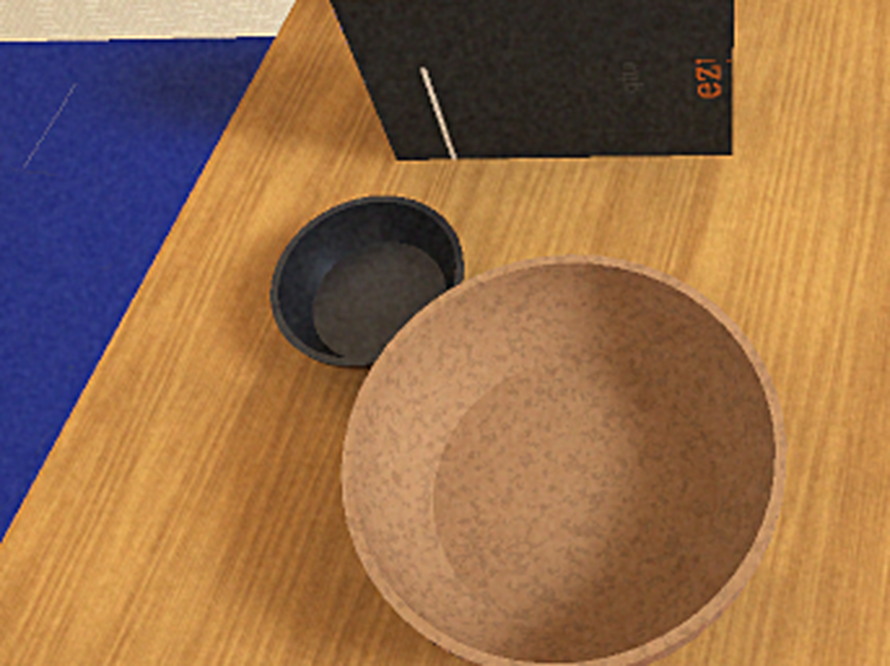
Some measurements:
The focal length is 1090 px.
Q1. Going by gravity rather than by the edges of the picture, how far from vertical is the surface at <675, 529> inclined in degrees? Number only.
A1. 90

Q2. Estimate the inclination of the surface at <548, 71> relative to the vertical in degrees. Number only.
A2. 0

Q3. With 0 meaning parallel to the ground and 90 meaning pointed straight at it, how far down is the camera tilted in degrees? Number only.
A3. 59

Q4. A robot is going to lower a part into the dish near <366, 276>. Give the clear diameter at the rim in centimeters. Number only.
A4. 4.9

